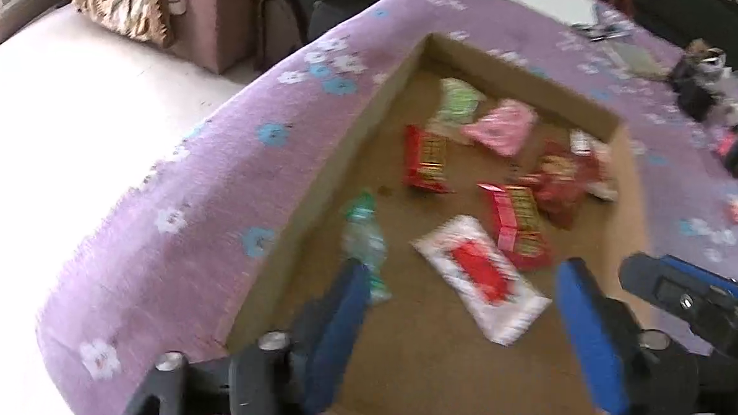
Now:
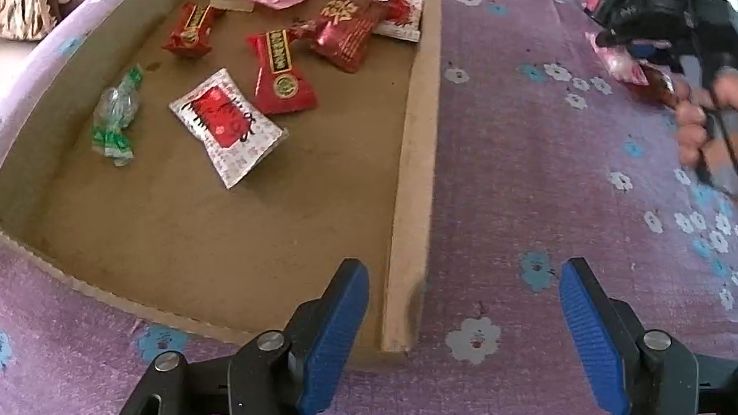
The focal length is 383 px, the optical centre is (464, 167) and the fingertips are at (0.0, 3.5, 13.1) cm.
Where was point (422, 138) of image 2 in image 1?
[641, 310]
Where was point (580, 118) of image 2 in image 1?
[716, 272]
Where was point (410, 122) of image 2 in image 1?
[623, 290]
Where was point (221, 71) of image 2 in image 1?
[468, 219]
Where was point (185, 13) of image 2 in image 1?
[410, 138]
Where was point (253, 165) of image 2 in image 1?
[525, 329]
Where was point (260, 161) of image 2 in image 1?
[529, 325]
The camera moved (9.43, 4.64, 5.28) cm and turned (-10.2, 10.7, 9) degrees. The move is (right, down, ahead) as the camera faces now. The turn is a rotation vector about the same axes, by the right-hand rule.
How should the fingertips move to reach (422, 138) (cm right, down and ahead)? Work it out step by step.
In image 1: (641, 310)
Lens distortion: too large to triangulate
Depth: about 17.8 cm
Right of the camera = (x - centre x) * depth / focal length = (422 - 464) * 17.8 / 383 = -2.0 cm
Down from the camera = (y - centre y) * depth / focal length = (138 - 167) * 17.8 / 383 = -1.3 cm
Offset = (right, down, depth) - fingertips = (-2.0, -1.3, 17.8) - (0.0, 3.5, 13.1) = (-2.0, -4.8, 4.7) cm
Would the fingertips close on that exact spot? no
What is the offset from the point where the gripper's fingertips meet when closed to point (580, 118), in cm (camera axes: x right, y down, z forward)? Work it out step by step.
In image 1: (716, 272)
Lens distortion: too large to triangulate
Depth: about 28.5 cm
Right of the camera: about 8.9 cm
Down from the camera: about -3.8 cm
Offset = (right, down, depth) - fingertips = (8.9, -3.8, 28.5) - (0.0, 3.5, 13.1) = (8.9, -7.3, 15.4) cm
Would the fingertips close on that exact spot? no
